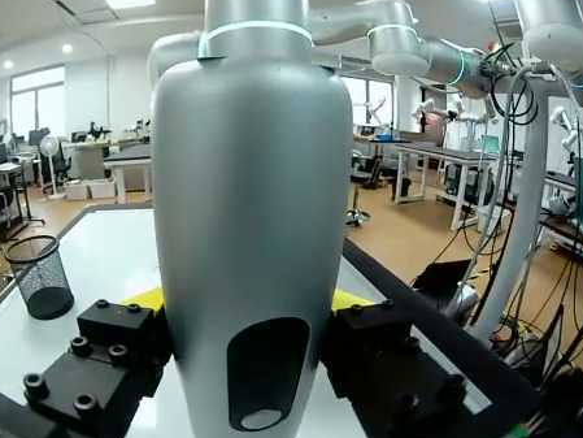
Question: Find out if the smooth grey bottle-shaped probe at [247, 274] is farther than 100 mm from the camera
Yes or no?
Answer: no

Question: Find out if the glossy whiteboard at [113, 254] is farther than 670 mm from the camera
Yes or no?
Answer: no

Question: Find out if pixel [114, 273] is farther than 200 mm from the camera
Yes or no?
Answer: yes

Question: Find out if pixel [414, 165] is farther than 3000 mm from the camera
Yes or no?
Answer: yes

